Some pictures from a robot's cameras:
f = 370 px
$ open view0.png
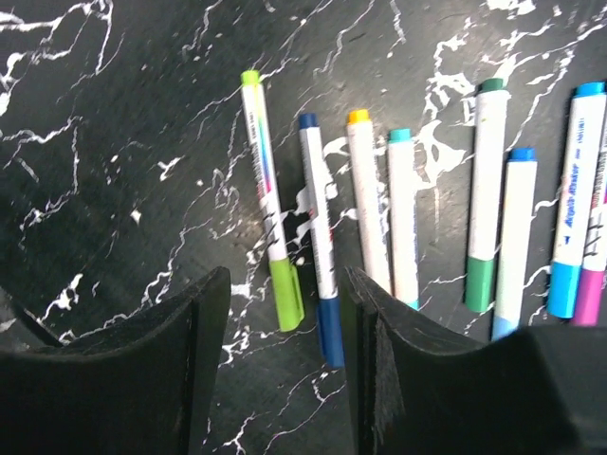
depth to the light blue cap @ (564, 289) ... 199 mm.
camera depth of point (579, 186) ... 188 mm.
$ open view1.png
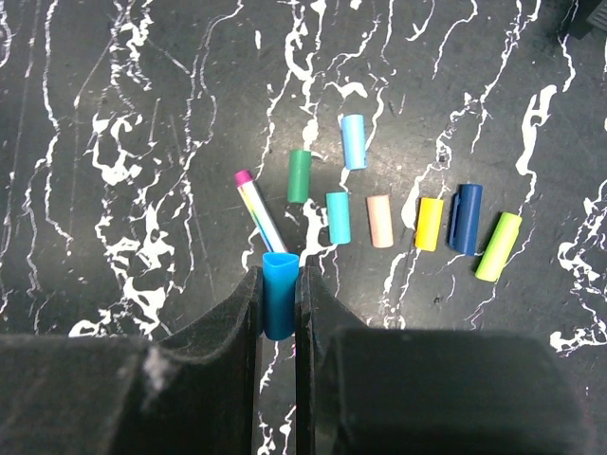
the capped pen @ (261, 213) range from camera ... 220 mm.
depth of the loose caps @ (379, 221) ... 218 mm.
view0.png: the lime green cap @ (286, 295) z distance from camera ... 208 mm.
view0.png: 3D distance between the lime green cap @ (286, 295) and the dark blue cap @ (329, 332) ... 32 mm.
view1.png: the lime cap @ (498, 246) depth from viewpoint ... 216 mm.
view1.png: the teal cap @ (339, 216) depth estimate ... 217 mm.
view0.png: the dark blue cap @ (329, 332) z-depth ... 211 mm.
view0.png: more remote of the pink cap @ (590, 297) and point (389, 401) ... The pink cap @ (590, 297).
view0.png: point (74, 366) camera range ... 44 mm.
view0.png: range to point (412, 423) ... 64 mm.
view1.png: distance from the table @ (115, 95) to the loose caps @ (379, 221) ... 175 mm.
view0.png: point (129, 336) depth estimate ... 77 mm.
